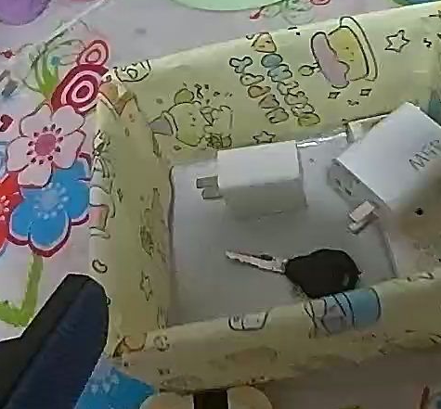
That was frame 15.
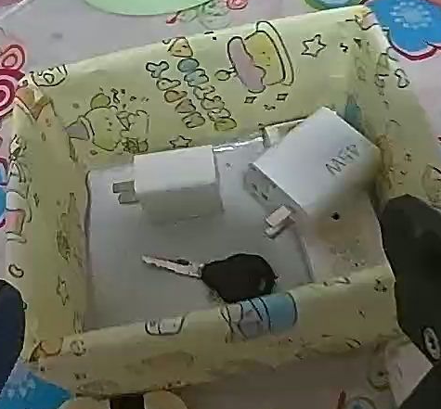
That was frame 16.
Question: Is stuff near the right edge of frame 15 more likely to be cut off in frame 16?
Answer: no

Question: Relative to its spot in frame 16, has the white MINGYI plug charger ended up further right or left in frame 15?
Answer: right

